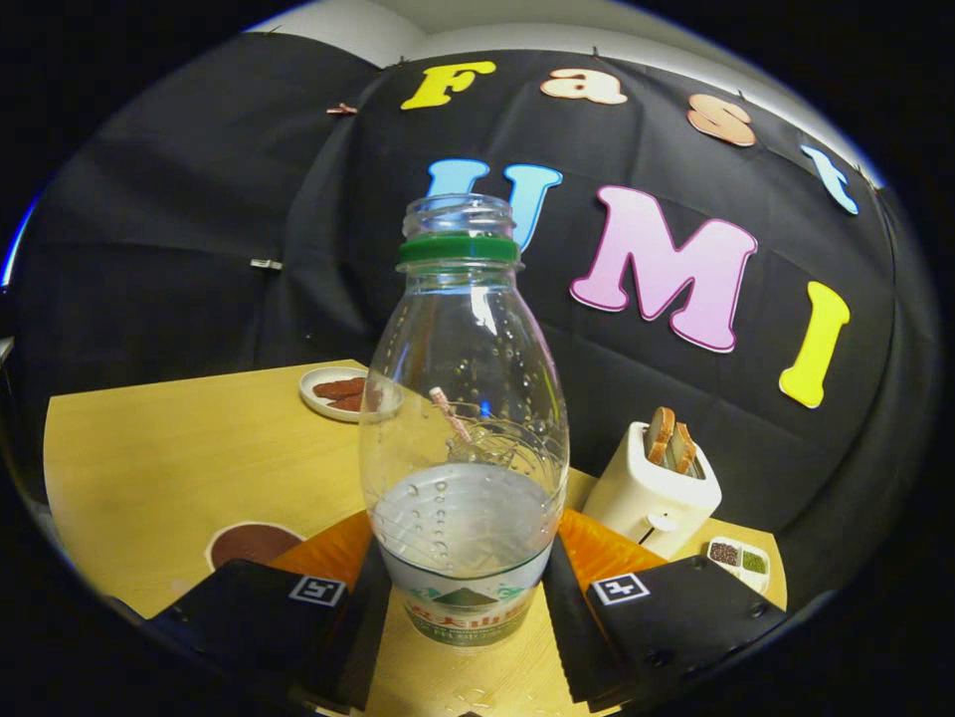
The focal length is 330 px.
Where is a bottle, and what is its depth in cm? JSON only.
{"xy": [463, 419], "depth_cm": 7.8}
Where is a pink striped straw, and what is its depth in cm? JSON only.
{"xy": [436, 391], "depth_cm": 7.8}
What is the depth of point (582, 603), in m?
0.063
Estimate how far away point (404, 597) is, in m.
0.092
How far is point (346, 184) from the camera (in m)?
0.826
